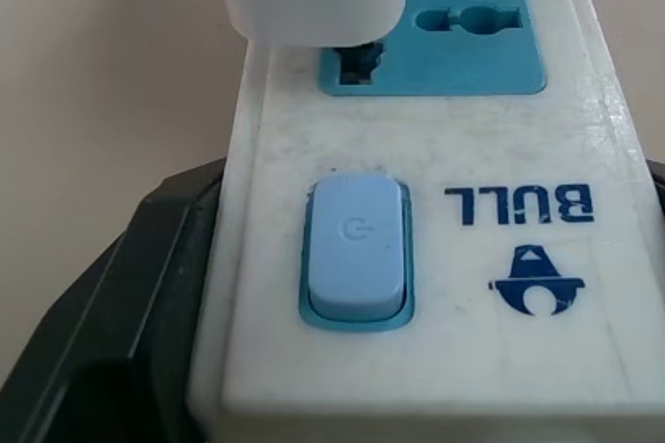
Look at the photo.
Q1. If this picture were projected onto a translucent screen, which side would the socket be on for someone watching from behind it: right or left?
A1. left

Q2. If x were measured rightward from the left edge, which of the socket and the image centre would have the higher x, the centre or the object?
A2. the object

